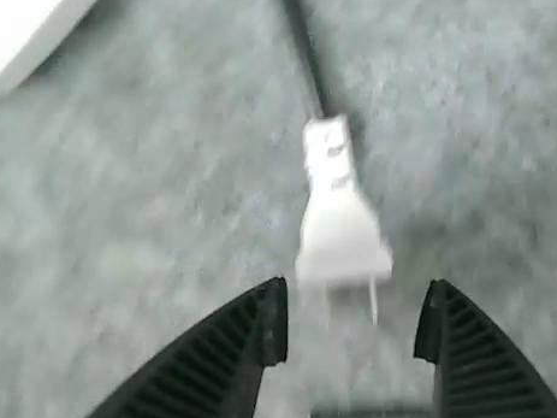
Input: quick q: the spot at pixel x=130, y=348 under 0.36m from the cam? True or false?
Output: true
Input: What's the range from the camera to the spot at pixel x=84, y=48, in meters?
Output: 0.132
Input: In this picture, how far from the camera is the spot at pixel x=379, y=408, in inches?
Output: 6.2
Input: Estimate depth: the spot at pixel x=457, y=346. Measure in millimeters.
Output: 101
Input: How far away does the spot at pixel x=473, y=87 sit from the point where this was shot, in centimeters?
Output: 13.2
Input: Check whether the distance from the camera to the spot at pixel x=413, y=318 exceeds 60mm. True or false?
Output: true
